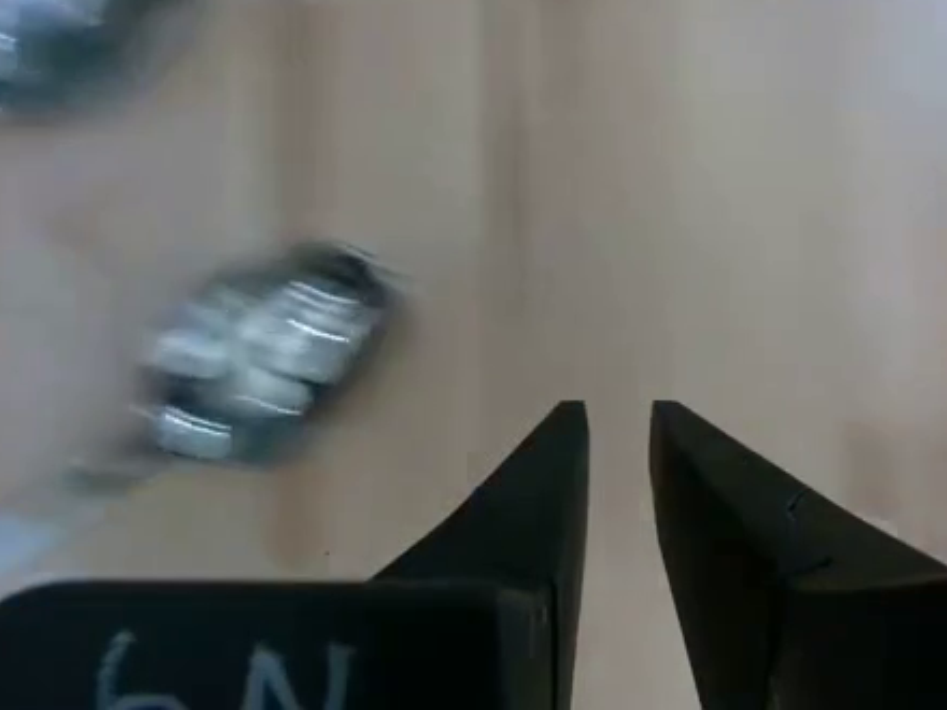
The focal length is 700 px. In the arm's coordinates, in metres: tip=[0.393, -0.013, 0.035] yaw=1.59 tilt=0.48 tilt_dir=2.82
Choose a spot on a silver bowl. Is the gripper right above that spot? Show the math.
Silver bowl: pixel (265, 356)
Where the gripper would land: (587, 421)
Offset right in the image ≈ -0.058 m
Offset up in the image ≈ 0.012 m
Image right, in the arm's axes = (cos(yaw), sin(yaw)) = (cos(1.59), sin(1.59)) = (-0.019, 1.000)
Image up, in the arm's axes = (-sin(yaw), cos(yaw)) = (-1.000, -0.019)
Move = offset right × image right + offset up × image up = -0.058 × (-0.019, 1.000) + 0.012 × (-1.000, -0.019) = (-0.011, -0.058) m
New position = tip + move = (0.393, -0.013) + (-0.011, -0.058) = (0.382, -0.071) m
Length of the move = √((-0.011)² + (-0.058)²) = 0.059 m
Lined up (within 0.02 m)? 0.059 ≥ 0.02, so no
